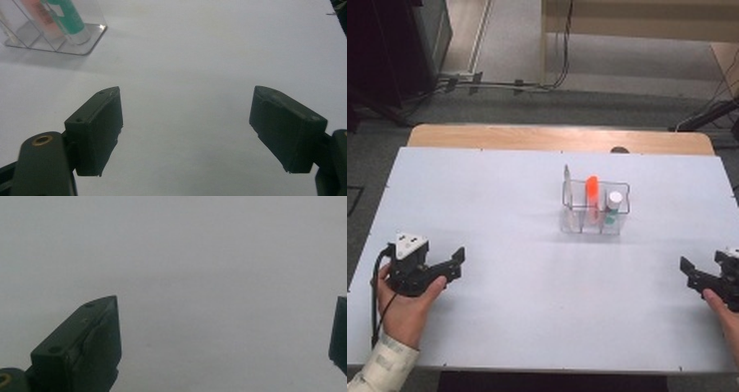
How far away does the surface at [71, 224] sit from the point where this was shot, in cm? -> 19.5
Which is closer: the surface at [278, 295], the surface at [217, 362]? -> surface at [217, 362]
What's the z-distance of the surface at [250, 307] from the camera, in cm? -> 16.5
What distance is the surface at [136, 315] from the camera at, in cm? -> 15.6
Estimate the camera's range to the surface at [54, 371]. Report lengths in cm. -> 6.6
